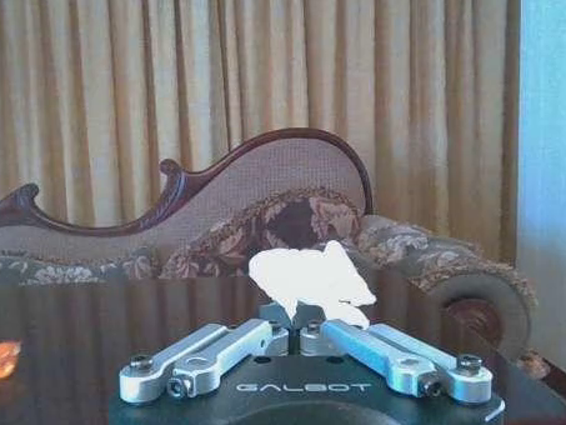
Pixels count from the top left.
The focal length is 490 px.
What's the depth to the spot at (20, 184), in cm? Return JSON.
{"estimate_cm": 237.4}
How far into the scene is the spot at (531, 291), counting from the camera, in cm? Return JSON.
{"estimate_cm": 117.8}
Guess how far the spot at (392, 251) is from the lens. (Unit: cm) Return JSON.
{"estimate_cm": 142.2}
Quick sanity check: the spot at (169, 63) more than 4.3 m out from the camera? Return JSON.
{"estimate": false}
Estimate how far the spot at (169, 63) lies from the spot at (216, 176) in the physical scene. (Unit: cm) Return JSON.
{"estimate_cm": 75.4}
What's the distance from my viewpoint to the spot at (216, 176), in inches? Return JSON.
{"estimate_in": 76.5}
